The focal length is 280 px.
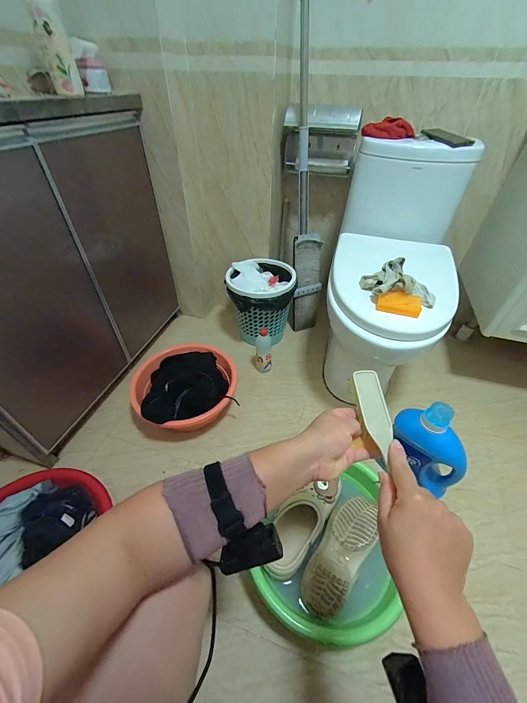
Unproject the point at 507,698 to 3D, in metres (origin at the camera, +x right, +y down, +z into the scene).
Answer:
(0.181, 0.259, 0.211)

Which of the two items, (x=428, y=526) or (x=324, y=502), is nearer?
(x=428, y=526)

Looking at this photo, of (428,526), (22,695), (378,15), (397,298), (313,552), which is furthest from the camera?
(378,15)

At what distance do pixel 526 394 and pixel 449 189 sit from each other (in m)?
0.77

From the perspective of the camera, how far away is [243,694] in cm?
53.6

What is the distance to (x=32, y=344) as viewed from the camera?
699 mm

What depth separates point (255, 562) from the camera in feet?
1.07

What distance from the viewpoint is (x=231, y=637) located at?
0.59 metres

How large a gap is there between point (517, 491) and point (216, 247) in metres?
1.28

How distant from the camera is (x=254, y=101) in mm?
831

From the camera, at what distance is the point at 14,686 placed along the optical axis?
160 mm

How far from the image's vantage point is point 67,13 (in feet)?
2.34

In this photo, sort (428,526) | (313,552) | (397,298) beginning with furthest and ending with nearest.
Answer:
(397,298) → (313,552) → (428,526)

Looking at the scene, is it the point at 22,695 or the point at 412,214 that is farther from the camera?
the point at 412,214

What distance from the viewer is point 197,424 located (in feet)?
2.79

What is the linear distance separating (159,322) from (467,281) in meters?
1.22

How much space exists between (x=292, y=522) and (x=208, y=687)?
32.7 centimetres

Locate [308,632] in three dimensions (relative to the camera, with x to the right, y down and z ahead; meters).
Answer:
(0.085, 0.533, 0.537)

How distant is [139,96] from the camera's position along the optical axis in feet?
2.60

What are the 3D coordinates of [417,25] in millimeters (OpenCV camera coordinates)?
(431, -909, 791)

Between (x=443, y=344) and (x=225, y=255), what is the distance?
97.8 cm

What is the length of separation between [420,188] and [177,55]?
78.1 centimetres

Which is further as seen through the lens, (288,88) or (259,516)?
(288,88)
